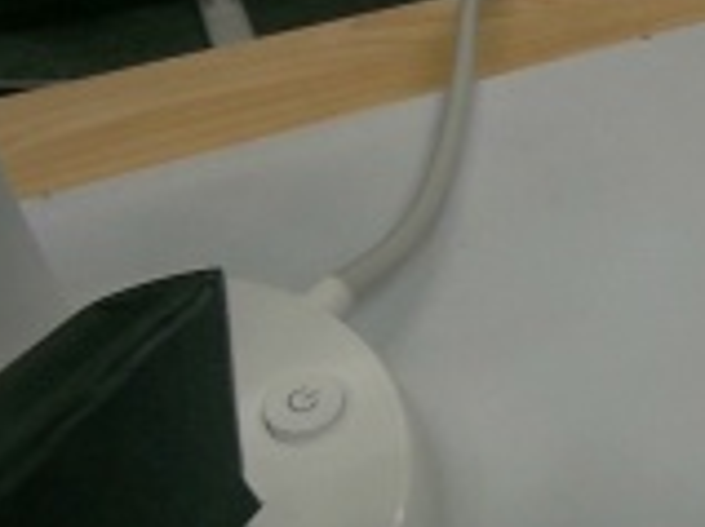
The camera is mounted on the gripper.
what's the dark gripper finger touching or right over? the round white base
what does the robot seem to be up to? probably pressing a power button
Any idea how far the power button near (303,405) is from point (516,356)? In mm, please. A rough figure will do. 63 mm.
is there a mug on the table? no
